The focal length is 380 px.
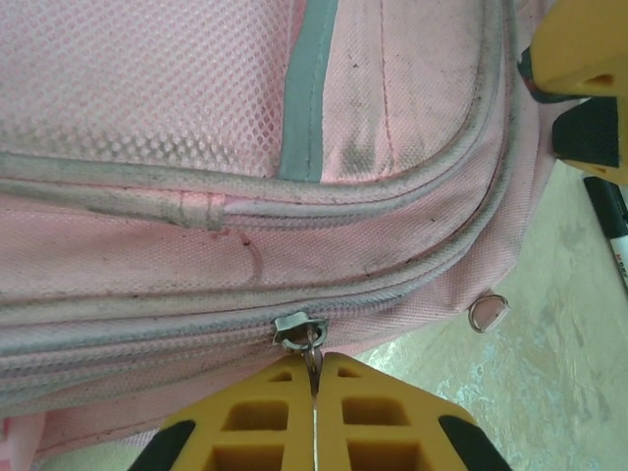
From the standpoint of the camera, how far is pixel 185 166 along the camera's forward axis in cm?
7.4

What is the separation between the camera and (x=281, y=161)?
83 millimetres

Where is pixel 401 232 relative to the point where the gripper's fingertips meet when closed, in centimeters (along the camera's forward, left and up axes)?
(0.7, -2.3, 3.5)

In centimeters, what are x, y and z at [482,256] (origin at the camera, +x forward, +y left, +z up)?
(11.7, -5.3, -0.7)

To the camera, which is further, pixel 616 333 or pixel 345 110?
pixel 616 333

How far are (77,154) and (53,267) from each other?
21 millimetres

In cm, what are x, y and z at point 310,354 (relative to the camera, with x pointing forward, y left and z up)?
(8.7, 0.0, -2.8)

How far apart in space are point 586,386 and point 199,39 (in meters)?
0.26

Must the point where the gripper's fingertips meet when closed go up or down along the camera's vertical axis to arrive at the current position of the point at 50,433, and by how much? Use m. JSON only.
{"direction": "down", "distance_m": 0.021}

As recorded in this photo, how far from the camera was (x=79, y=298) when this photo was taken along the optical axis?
0.07 metres

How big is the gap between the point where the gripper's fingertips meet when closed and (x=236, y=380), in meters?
0.02

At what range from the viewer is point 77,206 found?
70mm

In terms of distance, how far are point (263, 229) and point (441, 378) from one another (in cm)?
14.0

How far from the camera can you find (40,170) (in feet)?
0.22

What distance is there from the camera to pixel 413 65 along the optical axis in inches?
4.22

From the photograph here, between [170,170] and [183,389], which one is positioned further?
[183,389]

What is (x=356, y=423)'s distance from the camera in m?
0.07

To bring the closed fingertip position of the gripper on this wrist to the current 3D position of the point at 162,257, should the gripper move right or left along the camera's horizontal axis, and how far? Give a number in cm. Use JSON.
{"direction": "left", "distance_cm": 3.1}

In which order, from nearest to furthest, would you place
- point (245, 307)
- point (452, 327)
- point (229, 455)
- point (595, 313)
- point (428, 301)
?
1. point (229, 455)
2. point (245, 307)
3. point (428, 301)
4. point (452, 327)
5. point (595, 313)

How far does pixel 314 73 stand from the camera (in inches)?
3.42

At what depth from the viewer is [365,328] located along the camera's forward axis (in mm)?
101

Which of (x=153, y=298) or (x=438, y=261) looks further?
(x=438, y=261)

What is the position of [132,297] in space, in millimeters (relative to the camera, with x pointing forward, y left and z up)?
(75, 35, -13)

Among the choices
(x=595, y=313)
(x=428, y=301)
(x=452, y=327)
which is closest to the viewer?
(x=428, y=301)

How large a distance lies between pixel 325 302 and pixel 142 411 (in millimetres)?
61

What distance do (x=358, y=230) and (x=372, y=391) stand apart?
1.54 inches
